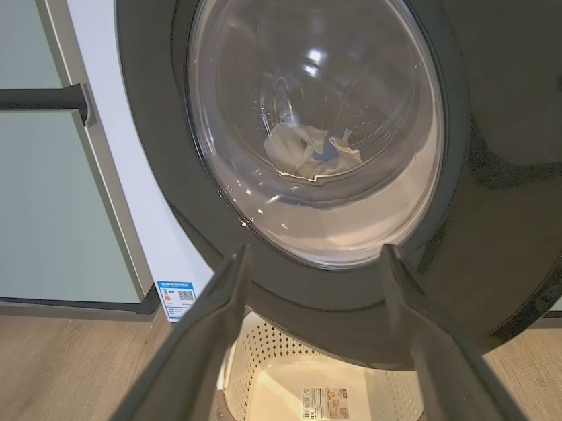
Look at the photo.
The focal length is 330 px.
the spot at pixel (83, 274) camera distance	65 centimetres
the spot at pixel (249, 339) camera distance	59 centimetres
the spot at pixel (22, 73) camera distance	45 centimetres
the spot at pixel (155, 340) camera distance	73 centimetres
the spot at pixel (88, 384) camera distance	65 centimetres
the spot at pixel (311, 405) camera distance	57 centimetres
